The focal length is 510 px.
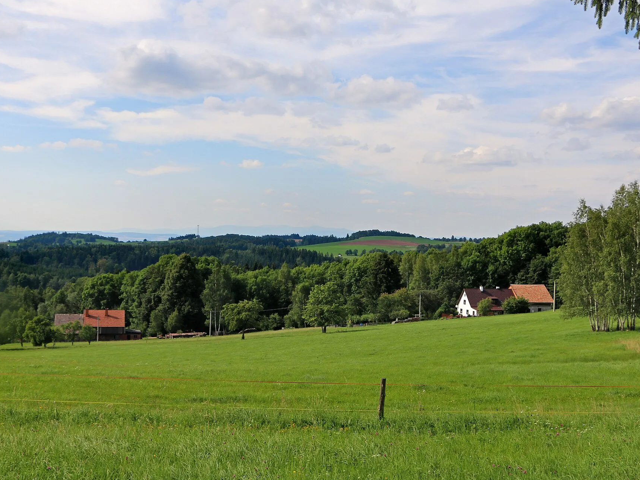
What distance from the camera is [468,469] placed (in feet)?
25.6

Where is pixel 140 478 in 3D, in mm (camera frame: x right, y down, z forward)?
(-2539, 3378, 7318)

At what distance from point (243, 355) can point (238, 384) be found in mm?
25720

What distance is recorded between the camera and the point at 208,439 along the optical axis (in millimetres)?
9557

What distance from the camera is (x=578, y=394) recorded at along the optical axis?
20015mm

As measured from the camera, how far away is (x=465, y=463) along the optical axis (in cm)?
812

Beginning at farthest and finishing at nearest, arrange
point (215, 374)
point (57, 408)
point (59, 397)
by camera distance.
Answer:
point (215, 374) → point (59, 397) → point (57, 408)

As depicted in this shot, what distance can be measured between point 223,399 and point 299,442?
33.7ft

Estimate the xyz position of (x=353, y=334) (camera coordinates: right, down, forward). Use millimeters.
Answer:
(4489, 12461, 67722)

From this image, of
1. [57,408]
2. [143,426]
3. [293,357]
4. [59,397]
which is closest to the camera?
[143,426]

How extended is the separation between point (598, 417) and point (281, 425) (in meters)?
8.55

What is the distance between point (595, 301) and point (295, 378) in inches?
1309

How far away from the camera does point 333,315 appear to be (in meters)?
79.3

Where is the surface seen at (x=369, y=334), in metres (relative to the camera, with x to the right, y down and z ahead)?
(6.24, 11.91, 64.44)

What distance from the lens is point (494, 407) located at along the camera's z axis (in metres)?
17.6

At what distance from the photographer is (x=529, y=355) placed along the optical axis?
3568cm

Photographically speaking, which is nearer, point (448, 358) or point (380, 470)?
point (380, 470)

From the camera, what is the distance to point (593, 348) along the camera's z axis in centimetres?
3713

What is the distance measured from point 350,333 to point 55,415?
57860 mm

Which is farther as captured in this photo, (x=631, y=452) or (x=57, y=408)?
(x=57, y=408)

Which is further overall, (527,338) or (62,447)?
(527,338)

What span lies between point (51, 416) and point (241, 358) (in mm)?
30763

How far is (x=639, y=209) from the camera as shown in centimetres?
4507
